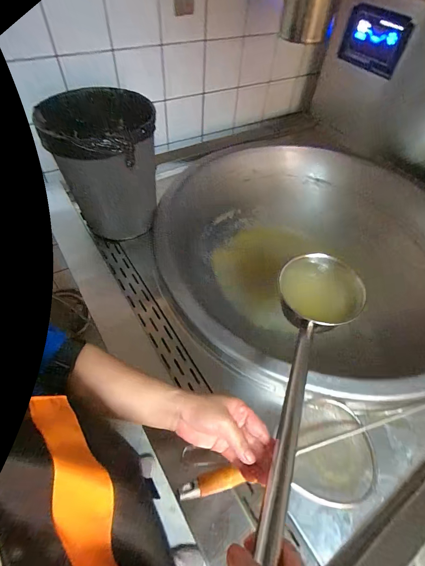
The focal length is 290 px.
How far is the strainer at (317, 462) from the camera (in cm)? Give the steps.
Endpoints: (194, 462), (376, 472)
Actual size ≈ 29.2 cm
Size in the image = √((376 − 194)² + (472 − 462)²) = 182 px
Depth = focal length × actual size ÷ size in the image = 290 × 29.2 ÷ 182 = 46.5 cm
